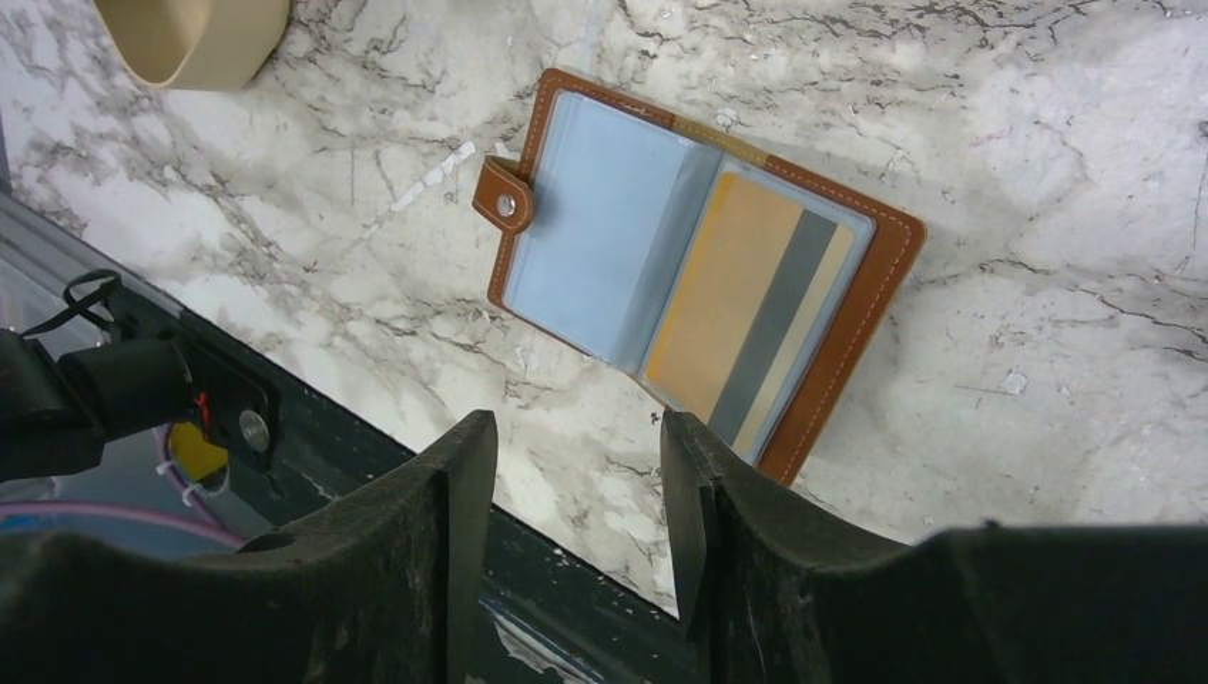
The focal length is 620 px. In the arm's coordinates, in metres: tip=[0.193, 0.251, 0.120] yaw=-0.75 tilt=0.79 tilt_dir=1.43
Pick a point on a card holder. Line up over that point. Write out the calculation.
Card holder: at (711, 267)
Where the gripper would land: (707, 344)
Gap right in the picture ≈ 0.000 m
Gap up in the picture ≈ 0.027 m
Picture right, in the arm's axes = (cos(yaw), sin(yaw)) = (cos(-0.75), sin(-0.75)) = (0.732, -0.682)
Picture up, in the arm's axes = (-sin(yaw), cos(yaw)) = (0.682, 0.732)
Move = gap right × picture right + gap up × picture up = 0.000 × (0.732, -0.682) + 0.027 × (0.682, 0.732) = (0.018, 0.020) m
New position = tip + move = (0.193, 0.251) + (0.018, 0.020) = (0.211, 0.271) m
Length of the move = √(0.018² + 0.020²) = 0.027 m
Already lined up (within 0.02 m)? 0.027 ≥ 0.02, so no
